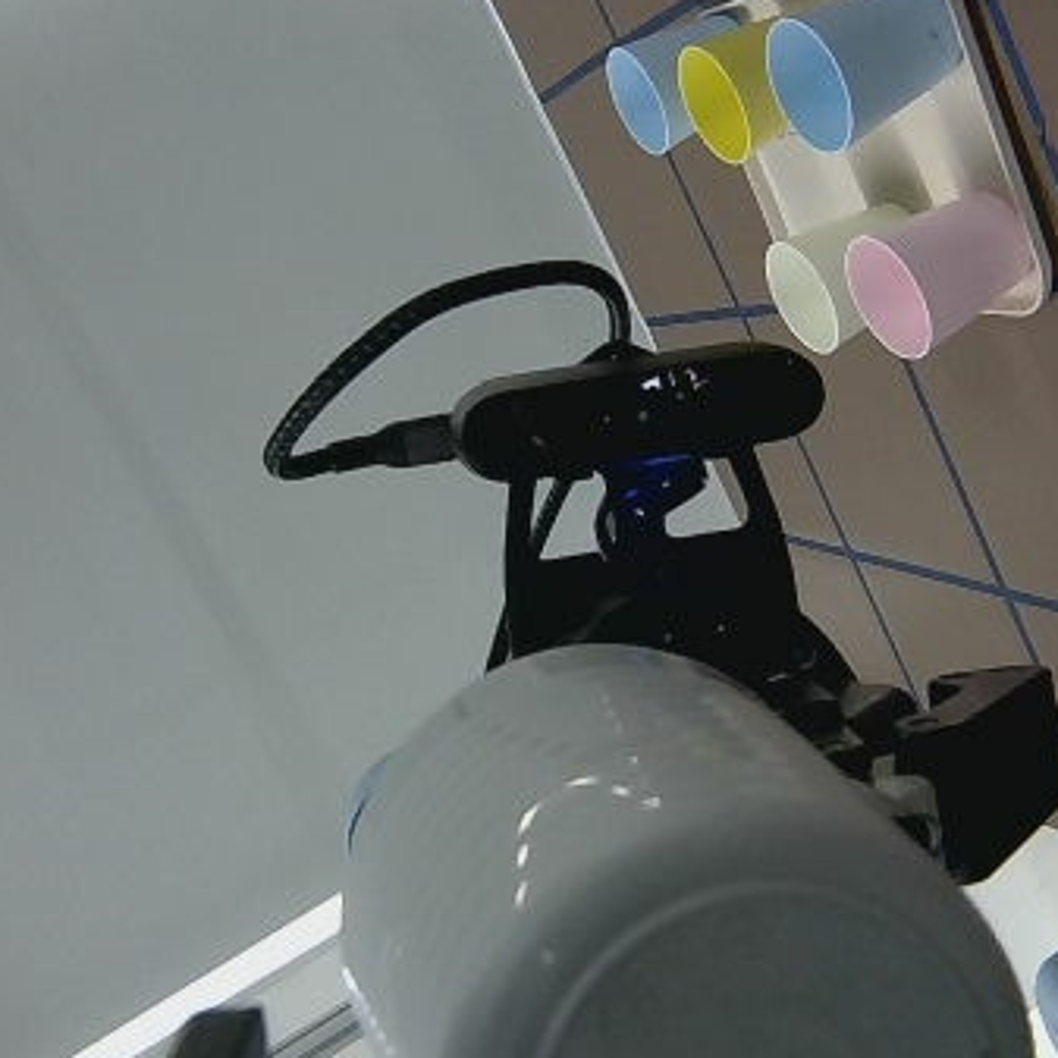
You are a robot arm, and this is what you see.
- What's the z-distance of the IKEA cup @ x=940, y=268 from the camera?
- About 78.6 cm.
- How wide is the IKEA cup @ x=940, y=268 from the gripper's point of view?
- That'd be about 6.4 cm.
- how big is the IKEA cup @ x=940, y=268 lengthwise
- 10.1 cm end to end.
